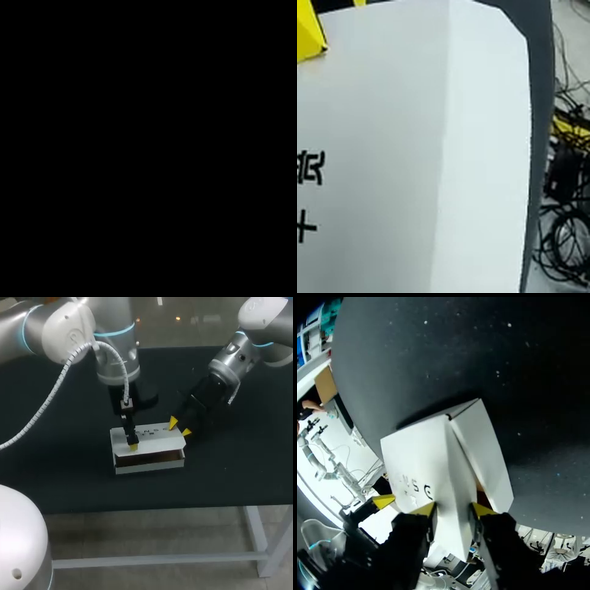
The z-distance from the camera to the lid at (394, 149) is 11 cm.
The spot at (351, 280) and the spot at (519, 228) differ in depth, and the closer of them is the spot at (351, 280).
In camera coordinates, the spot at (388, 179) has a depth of 11 cm.
